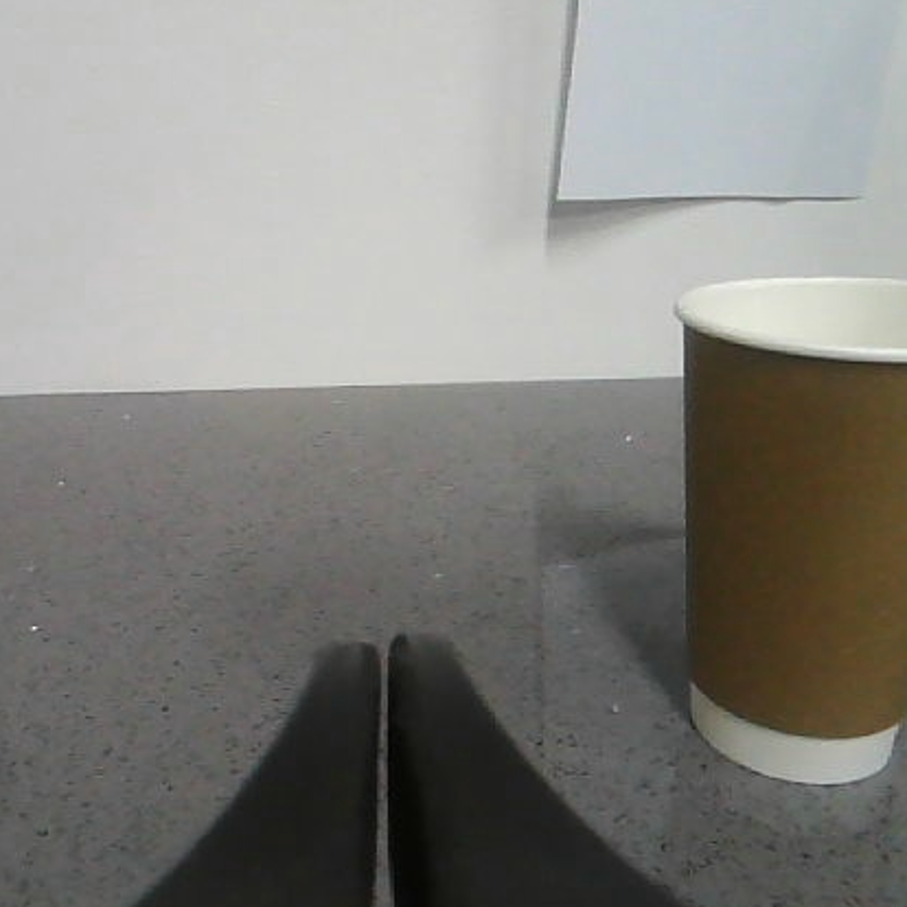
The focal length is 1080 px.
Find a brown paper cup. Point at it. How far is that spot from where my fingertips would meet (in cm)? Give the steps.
Where the fingertips would meet: at (375, 707), depth: about 12.0 cm
Brown paper cup: at (835, 395), depth: about 26.4 cm
Ahead = object depth - fingertip depth = 26.4 - 12.0 = 14.4 cm
Right of the fingertips: about 11.2 cm
Down from the fingertips: about -4.0 cm
Total distance = sqrt(ahead^2 + right^2 + down^2) = sqrt(14.4^2 + 11.2^2 + (-4.0)^2) = 18.7 cm
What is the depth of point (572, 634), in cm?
38.6
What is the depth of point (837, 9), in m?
0.633
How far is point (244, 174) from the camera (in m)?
0.642
